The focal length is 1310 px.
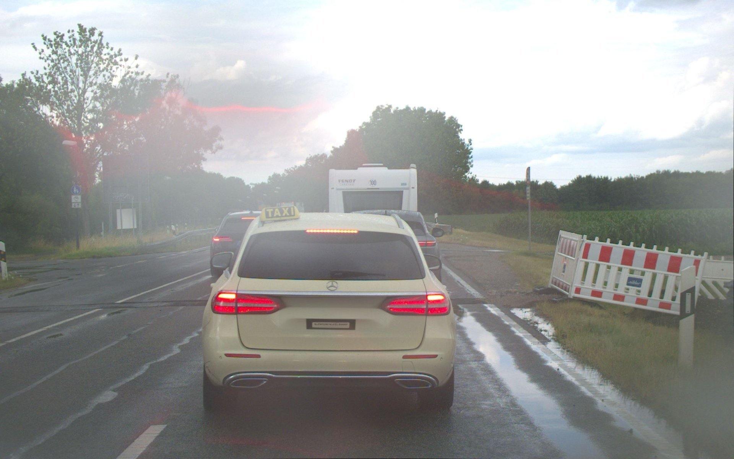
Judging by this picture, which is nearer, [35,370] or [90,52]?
[35,370]

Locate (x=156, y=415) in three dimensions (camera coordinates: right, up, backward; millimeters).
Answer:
(-1519, -1381, -9576)

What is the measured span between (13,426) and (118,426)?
75 cm

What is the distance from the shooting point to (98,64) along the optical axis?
70.4m

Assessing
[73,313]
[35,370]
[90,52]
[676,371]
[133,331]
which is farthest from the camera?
[90,52]

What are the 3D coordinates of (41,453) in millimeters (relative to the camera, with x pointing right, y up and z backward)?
(-1994, -1406, -8096)

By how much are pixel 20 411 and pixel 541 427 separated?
3908 millimetres

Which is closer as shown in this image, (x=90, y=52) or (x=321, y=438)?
(x=321, y=438)

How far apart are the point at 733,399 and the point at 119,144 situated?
208ft

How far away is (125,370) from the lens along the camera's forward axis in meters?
12.5

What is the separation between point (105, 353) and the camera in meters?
13.8

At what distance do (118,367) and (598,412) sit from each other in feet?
16.3

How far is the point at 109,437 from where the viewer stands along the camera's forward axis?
8.79 m

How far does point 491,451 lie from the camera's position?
832 centimetres

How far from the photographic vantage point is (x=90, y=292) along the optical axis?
83.5 feet

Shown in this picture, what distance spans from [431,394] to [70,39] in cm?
6541

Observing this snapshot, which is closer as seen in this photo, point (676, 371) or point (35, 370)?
point (676, 371)

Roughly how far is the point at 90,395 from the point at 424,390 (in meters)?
3.45

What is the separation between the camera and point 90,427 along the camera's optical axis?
9144 mm

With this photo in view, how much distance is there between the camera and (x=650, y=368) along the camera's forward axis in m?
11.6

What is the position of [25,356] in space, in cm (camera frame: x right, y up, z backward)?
(-354, -137, -1371)

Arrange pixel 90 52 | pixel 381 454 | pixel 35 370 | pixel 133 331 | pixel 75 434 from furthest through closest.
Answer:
pixel 90 52 > pixel 133 331 > pixel 35 370 > pixel 75 434 > pixel 381 454

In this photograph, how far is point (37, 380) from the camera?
1170 cm
